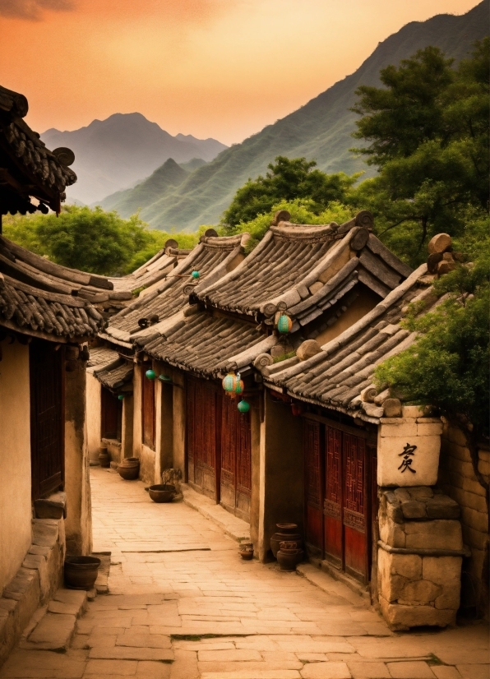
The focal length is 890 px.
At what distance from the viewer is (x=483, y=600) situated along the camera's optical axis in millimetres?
10727

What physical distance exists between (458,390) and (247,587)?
5440 millimetres

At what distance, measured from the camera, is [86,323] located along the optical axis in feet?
33.2

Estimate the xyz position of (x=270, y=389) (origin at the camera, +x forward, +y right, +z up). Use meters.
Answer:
(14.79, 0.42, -0.82)

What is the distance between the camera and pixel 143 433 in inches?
937

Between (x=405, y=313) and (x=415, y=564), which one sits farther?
(x=405, y=313)

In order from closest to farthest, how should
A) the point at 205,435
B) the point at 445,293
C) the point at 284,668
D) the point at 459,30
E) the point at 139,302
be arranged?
the point at 284,668 → the point at 445,293 → the point at 205,435 → the point at 139,302 → the point at 459,30

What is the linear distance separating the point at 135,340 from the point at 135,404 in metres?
3.55

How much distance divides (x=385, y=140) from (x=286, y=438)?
15.9 meters

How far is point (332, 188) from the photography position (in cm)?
3709

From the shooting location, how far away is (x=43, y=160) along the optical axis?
952cm

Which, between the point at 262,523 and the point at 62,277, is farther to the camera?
the point at 262,523

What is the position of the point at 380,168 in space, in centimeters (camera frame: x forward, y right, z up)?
(2731, 414, 522)

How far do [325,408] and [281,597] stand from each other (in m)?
2.78

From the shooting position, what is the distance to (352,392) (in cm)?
1155

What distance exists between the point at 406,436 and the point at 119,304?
683 inches

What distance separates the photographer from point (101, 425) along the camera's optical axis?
88.2 ft

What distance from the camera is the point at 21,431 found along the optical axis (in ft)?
34.5

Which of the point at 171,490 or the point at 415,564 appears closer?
the point at 415,564

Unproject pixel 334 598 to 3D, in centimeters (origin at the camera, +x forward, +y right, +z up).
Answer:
(1263, 126, -366)

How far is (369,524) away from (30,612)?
16.1 ft

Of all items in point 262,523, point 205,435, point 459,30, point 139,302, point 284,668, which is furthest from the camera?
point 459,30

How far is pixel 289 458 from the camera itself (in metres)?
15.1
